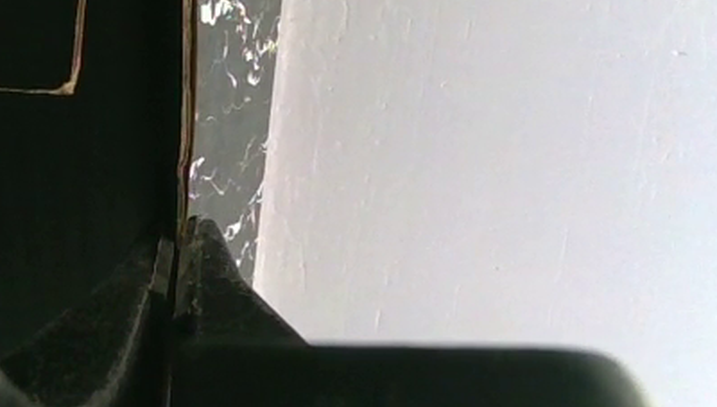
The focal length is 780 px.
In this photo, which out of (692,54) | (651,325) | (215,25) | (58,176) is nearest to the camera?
(58,176)

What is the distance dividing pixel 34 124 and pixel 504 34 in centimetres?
50.3

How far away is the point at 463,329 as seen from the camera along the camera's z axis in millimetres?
660

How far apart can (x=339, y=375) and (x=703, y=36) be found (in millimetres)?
620

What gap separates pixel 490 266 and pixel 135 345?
0.577m

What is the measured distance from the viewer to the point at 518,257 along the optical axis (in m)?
0.642

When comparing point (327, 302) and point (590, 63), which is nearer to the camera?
point (590, 63)

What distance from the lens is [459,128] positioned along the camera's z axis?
0.621m

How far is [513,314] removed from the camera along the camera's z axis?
25.73 inches

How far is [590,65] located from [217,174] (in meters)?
0.296

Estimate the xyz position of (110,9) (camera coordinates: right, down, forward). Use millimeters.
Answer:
(-43, -34, 129)

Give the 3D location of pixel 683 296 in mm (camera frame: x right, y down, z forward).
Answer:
(238, 68, 638)

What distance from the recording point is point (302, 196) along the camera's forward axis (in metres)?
0.644

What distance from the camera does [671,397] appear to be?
2.156 ft

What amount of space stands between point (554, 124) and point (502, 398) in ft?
1.969

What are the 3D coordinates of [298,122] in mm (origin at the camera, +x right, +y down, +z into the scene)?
(-50, -65, 628)

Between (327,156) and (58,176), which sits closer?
(58,176)

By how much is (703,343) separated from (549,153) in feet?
0.599

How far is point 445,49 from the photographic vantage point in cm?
60.8

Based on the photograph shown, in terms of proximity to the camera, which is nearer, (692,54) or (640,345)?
(692,54)

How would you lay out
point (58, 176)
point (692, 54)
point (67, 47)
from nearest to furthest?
point (67, 47) < point (58, 176) < point (692, 54)

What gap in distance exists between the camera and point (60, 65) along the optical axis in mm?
102

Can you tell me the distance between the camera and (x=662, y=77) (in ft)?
1.973
